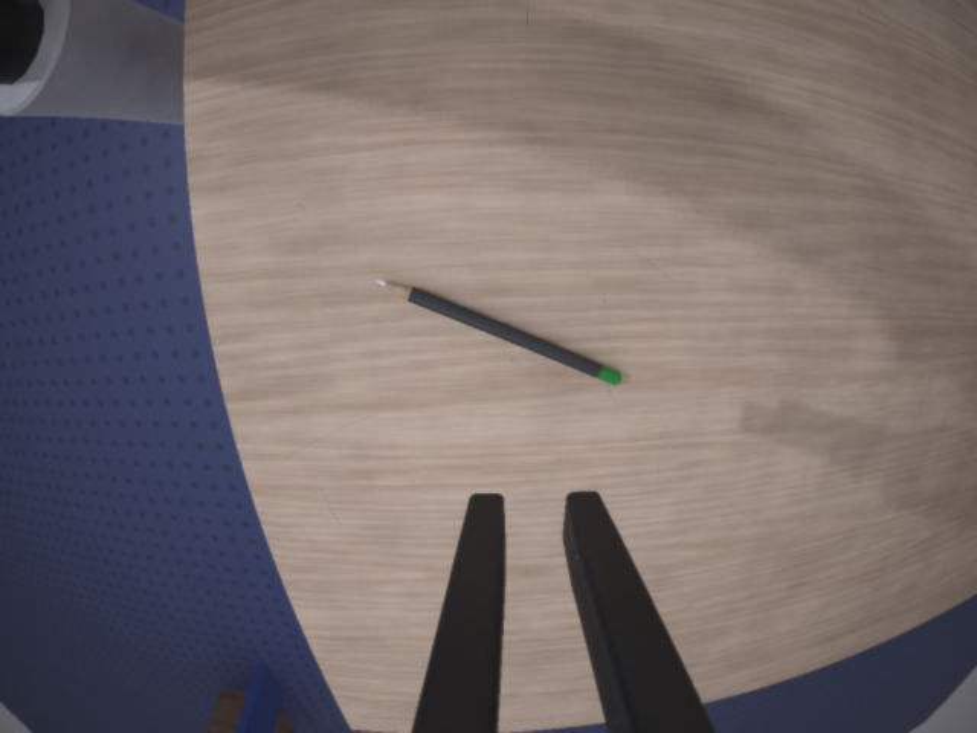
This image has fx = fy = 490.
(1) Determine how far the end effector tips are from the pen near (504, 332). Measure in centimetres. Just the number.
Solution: 12.8
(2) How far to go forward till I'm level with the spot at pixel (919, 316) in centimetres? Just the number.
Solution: 14.6
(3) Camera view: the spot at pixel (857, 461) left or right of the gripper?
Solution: right
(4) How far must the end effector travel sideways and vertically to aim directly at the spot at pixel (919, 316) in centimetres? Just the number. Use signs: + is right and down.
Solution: [28.3, -2.0]
